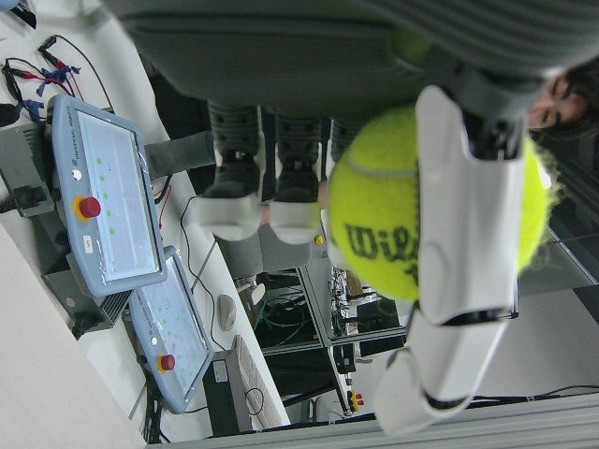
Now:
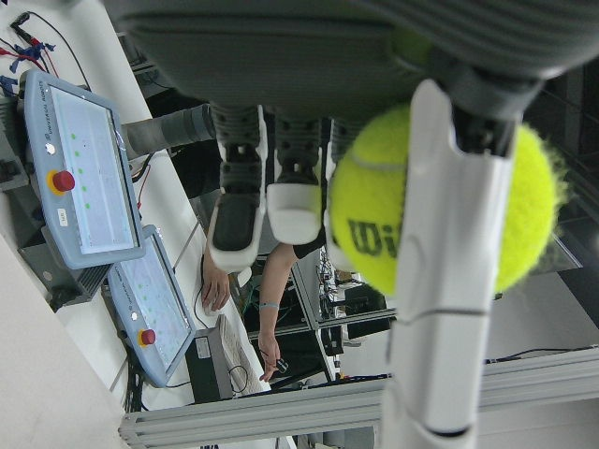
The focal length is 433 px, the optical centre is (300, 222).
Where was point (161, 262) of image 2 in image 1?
[180, 283]
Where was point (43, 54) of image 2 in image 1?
[69, 77]
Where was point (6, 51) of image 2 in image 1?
[33, 75]
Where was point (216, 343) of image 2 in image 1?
[233, 366]
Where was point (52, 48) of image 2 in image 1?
[78, 70]
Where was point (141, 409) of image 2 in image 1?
[160, 437]
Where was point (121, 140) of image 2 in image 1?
[144, 163]
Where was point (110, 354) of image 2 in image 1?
[130, 381]
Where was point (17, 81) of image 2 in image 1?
[43, 105]
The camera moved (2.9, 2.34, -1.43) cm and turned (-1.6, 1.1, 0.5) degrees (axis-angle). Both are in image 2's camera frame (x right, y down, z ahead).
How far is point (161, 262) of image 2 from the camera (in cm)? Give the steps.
Match in image 1: (180, 283)
Lens distortion: small
Corrected for the turn = (180, 283) rotated by (1.6, -1.1, -0.5) degrees = (172, 272)
Shift in x = 172 - 161 = 11 px
Pixels from centre = 172 - 300 = -128 px
Depth = (focal length * move right - pixels from centre * move ahead) / shift = (433 * 2.9 - (-128) * (-1.43)) / 11 = (1255.7 - 183.04) / 11 = 1072.66 / 11 = 97.5 cm
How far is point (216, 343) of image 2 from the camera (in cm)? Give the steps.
Match in image 1: (233, 366)
Lens distortion: small
Corrected for the turn = (233, 366) rotated by (1.6, -1.1, -0.5) degrees = (226, 354)
Shift in y = 354 - 343 = 11 px
Pixels from centre = 354 - 222 = 132 px
Depth = (focal length * move down - pixels from centre * move ahead) / shift = (433 * 2.34 - 132 * (-1.43)) / 11 = (1013.22 - (-188.76)) / 11 = 1201.98 / 11 = 109.3 cm
